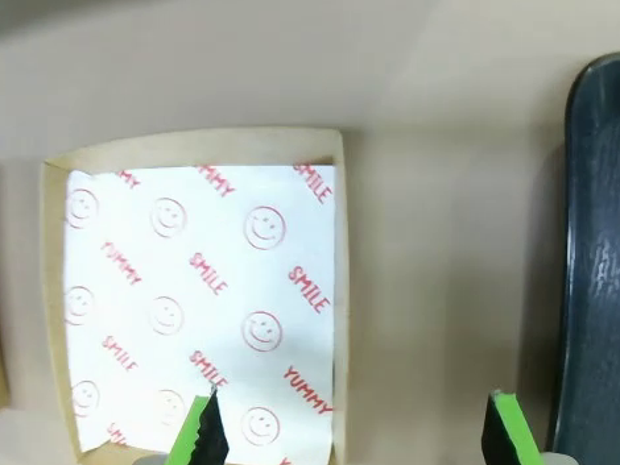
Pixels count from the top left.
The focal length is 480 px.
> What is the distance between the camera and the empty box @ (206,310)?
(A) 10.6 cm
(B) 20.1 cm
B
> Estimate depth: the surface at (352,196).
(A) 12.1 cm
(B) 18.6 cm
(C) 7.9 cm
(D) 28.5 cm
B
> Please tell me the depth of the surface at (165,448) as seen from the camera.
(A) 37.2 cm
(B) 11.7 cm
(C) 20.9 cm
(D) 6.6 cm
C
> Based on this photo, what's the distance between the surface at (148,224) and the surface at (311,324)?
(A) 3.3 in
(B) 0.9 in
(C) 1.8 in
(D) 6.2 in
A
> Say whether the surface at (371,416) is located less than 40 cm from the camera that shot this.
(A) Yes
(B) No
A
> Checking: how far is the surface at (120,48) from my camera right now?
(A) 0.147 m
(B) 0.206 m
B
